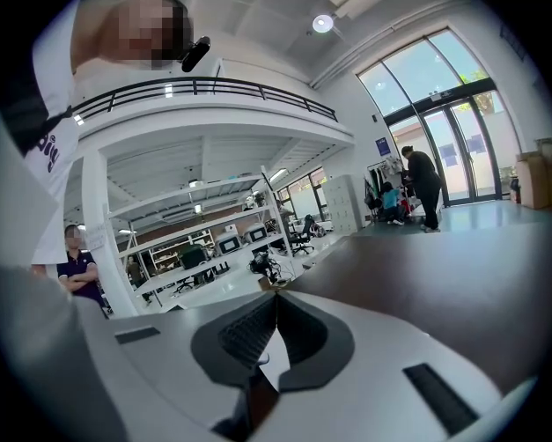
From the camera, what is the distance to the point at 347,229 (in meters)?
4.13

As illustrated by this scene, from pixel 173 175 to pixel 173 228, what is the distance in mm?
3647

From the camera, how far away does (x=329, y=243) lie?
393.2cm

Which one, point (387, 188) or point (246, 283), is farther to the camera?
point (387, 188)

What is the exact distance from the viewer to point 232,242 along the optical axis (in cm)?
160.1

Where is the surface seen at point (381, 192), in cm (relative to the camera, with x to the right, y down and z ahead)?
(273.7, -76.2, 289.4)

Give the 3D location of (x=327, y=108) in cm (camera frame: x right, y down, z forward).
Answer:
(158.7, -353.3, 332.6)

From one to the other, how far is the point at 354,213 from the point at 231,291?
3.98 meters

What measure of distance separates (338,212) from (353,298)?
4393 mm

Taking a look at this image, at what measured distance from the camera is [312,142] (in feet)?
11.23

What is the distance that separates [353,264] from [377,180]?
3723mm

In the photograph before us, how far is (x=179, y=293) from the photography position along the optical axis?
341.7cm

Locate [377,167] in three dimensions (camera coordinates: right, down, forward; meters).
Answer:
(2.813, -1.506, 3.055)

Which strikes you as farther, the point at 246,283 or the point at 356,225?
the point at 356,225

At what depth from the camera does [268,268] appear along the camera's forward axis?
5.537 feet

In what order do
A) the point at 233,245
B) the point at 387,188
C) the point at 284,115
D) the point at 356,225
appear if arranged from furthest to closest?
the point at 356,225
the point at 387,188
the point at 284,115
the point at 233,245

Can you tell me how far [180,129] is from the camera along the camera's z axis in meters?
1.31

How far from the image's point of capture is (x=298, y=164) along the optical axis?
16.408 ft

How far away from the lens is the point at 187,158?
2.29 metres

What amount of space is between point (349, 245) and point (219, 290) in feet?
5.13

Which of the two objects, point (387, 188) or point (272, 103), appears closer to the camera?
point (272, 103)

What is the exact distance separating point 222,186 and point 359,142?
13.476 feet

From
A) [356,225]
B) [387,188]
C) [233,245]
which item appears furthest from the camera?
[356,225]
